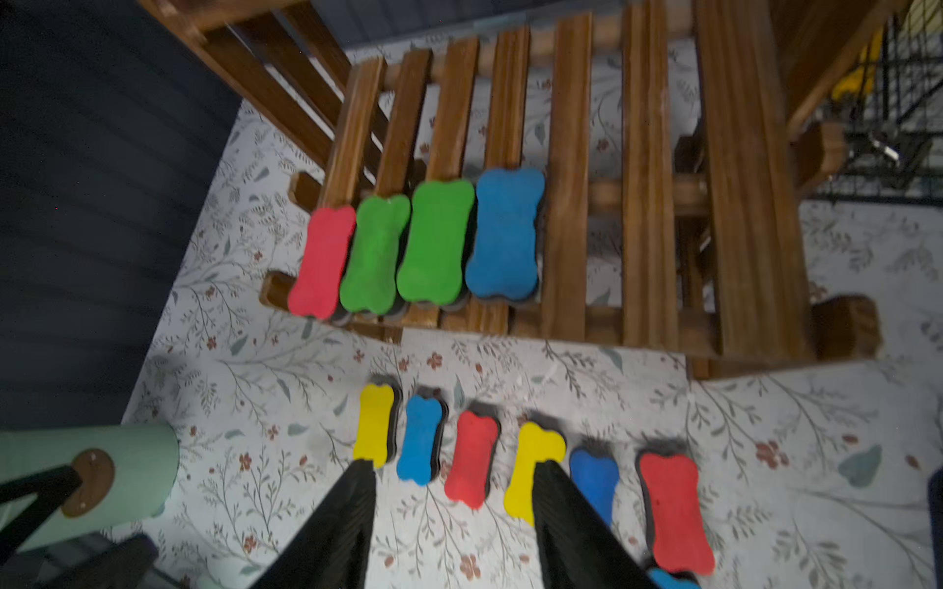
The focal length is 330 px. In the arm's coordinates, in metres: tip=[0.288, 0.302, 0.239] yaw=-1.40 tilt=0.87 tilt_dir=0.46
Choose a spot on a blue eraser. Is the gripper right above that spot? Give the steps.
Blue eraser: pixel (505, 234)
Where the gripper would land: (537, 440)
Gap right in the image ≈ 0.006 m, ignoring height (the point only appears left of the landing spot because of the viewpoint)
Gap up in the image ≈ 0.102 m
Image right, in the arm's axes = (cos(yaw), sin(yaw)) = (cos(-1.40), sin(-1.40)) = (0.170, -0.985)
Image up, in the arm's axes = (-sin(yaw), cos(yaw)) = (0.985, 0.170)
Move = gap right × image right + gap up × image up = 0.006 × (0.170, -0.985) + 0.102 × (0.985, 0.170) = (0.101, 0.011) m
Goal = tip + move = (0.288, 0.302) + (0.101, 0.011) = (0.389, 0.313) m
Distance to move = √(0.101² + 0.011²) = 0.102 m
Lined up (within 0.02 m)? 0.102 ≥ 0.02, so no
